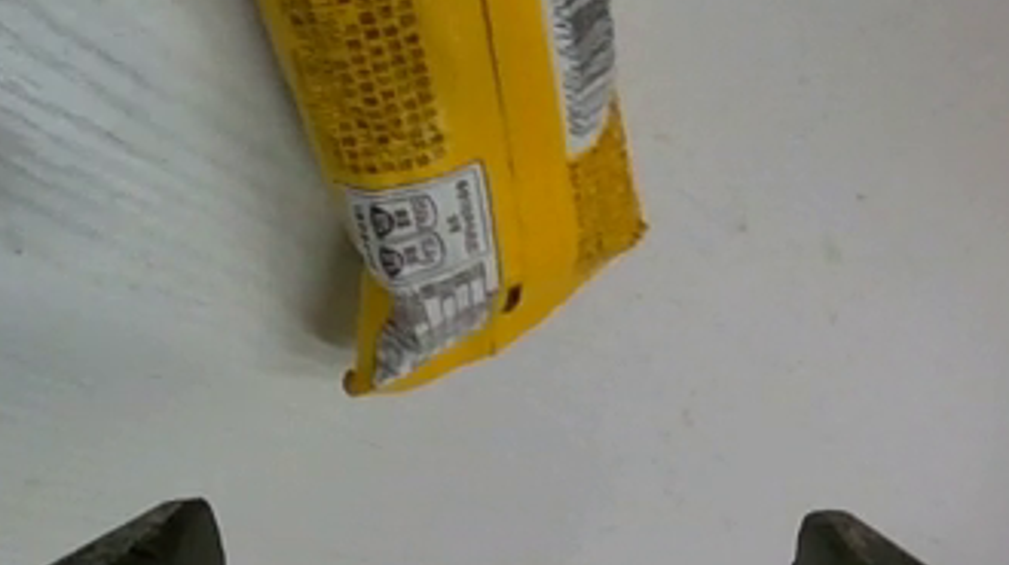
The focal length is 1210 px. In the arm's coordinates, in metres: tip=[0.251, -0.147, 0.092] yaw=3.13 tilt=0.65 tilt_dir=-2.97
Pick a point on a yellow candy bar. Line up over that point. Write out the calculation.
Yellow candy bar: pixel (429, 13)
Going straight down, the gripper lands at: (237, 239)
Offset right in the image: about 0.023 m
Offset up in the image: about 0.042 m
Image right, in the arm's axes = (cos(yaw), sin(yaw)) = (cos(3.13), sin(3.13)) = (-1.000, 0.012)
Image up, in the arm's axes = (-sin(yaw), cos(yaw)) = (-0.012, -1.000)
Move = offset right * image right + offset up * image up = 0.023 * (-1.000, 0.012) + 0.042 * (-0.012, -1.000) = (-0.024, -0.042) m
Goal = tip + move = (0.251, -0.147) + (-0.024, -0.042) = (0.227, -0.189) m
Distance to move = sqrt((-0.024)^2 + (-0.042)^2) = 0.048 m
Lined up to begin with (within 0.02 m)? 0.048 >= 0.02, so no
